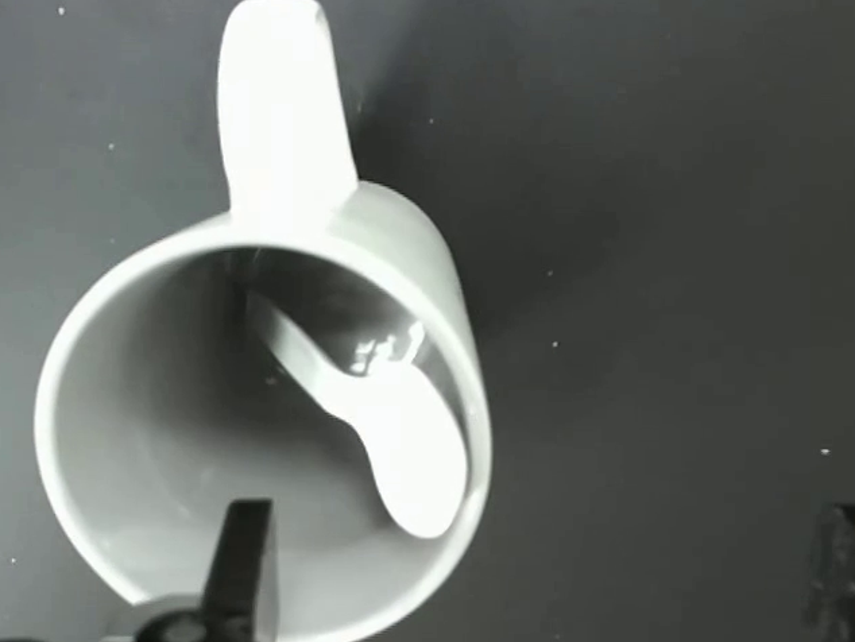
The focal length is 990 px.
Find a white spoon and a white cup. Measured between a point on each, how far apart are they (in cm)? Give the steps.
White spoon: pixel (385, 401), depth ≈ 19.8 cm
White cup: pixel (169, 439), depth ≈ 23.4 cm
Difference across the image ≈ 5.1 cm
Depth difference = 23.4 - 19.8 = 3.6 cm
Distance = √(difference across the image² + depth difference²) = √(5.1² + 3.6²) = 6.2 cm
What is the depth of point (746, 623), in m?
0.327
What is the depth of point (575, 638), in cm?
33.7
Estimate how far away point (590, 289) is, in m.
0.291
